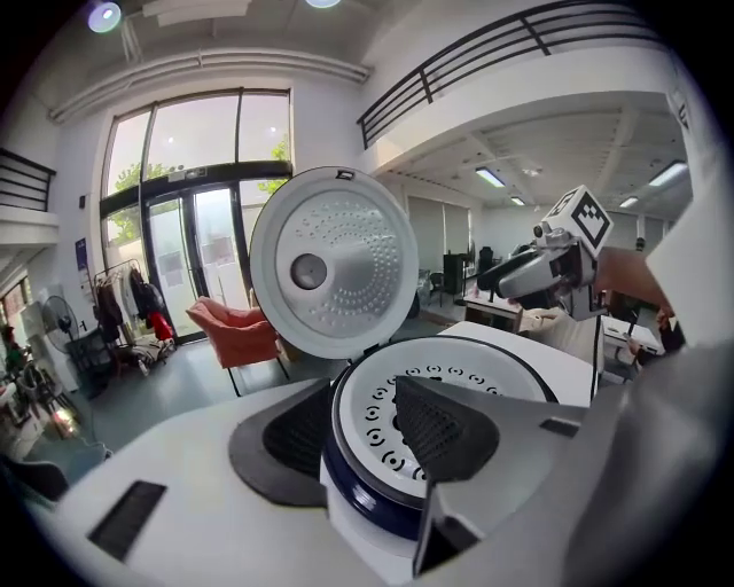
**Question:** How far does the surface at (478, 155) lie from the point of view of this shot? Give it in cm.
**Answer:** 218.2

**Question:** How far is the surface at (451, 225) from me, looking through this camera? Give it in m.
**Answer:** 4.276

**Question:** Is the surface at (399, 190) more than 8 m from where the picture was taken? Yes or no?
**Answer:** no

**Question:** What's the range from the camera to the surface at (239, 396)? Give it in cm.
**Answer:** 122.8

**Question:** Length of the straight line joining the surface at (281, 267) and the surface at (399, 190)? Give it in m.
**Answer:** 3.809

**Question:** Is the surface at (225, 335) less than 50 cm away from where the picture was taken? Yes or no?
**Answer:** no

